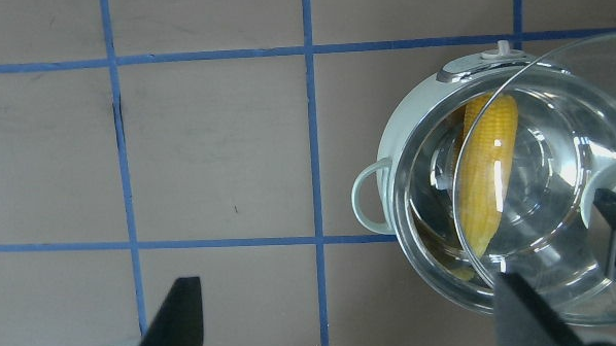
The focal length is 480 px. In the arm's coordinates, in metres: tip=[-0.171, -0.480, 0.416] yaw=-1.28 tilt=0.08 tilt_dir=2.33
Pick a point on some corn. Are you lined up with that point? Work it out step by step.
Corn: pixel (485, 167)
Where the gripper would land: (341, 113)
Error right in the image ~ 0.143 m
Error up in the image ~ -0.041 m
Image right, in the arm's axes = (cos(yaw), sin(yaw)) = (cos(-1.28), sin(-1.28)) = (0.287, -0.958)
Image up, in the arm's axes = (-sin(yaw), cos(yaw)) = (0.958, 0.287)
Move = error right * image right + error up * image up = 0.143 * (0.287, -0.958) + (-0.041) * (0.958, 0.287) = (0.002, -0.149) m
Goal = tip + move = (-0.171, -0.480) + (0.002, -0.149) = (-0.169, -0.629) m
Length of the move = sqrt(0.002**2 + (-0.149)**2) = 0.149 m
Lined up (within 0.02 m)? 0.149 >= 0.02, so no
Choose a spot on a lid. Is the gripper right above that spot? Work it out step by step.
Lid: pixel (543, 182)
Where the gripper would land: (341, 113)
Error right in the image ~ 0.223 m
Error up in the image ~ -0.071 m
Image right, in the arm's axes = (cos(yaw), sin(yaw)) = (cos(-1.28), sin(-1.28)) = (0.287, -0.958)
Image up, in the arm's axes = (-sin(yaw), cos(yaw)) = (0.958, 0.287)
Move = error right * image right + error up * image up = 0.223 * (0.287, -0.958) + (-0.071) * (0.958, 0.287) = (-0.004, -0.234) m
Goal = tip + move = (-0.171, -0.480) + (-0.004, -0.234) = (-0.175, -0.714) m
Length of the move = sqrt((-0.004)**2 + (-0.234)**2) = 0.234 m
Lined up (within 0.02 m)? 0.234 >= 0.02, so no
